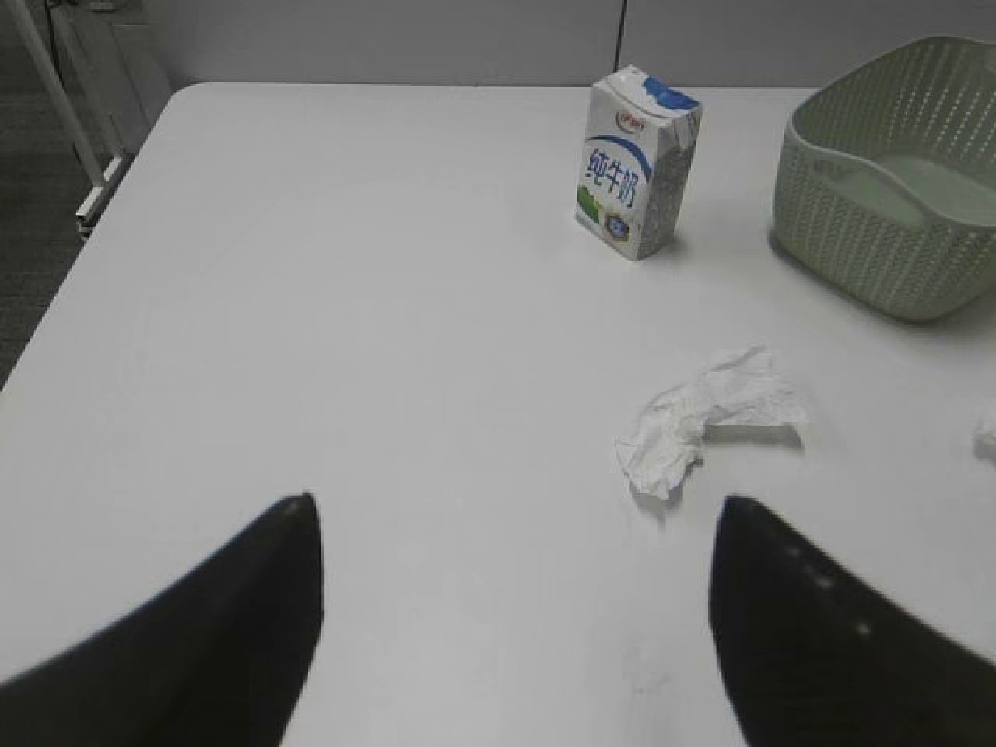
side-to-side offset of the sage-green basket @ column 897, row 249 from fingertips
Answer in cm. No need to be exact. Compared with the fingertips, the sage-green basket @ column 897, row 249 sits off to the side by 23 cm to the right.
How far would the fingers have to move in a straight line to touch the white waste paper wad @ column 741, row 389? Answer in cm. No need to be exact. The Euclidean distance from the gripper fingertips to the white waste paper wad @ column 741, row 389 is 34 cm.
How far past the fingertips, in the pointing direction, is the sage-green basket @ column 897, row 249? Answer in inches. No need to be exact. In the pointing direction, the distance still to close between the jaws and the sage-green basket @ column 897, row 249 is 14 in.
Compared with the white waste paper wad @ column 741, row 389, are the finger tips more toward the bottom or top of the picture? The finger tips are closer to the bottom edge than the white waste paper wad @ column 741, row 389.
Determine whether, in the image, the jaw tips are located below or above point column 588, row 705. The jaw tips appear above point column 588, row 705 in the image.
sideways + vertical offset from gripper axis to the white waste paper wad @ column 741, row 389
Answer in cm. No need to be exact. The in-plane displacement from the gripper axis to the white waste paper wad @ column 741, row 389 amounts to 13 cm to the right and 10 cm down.
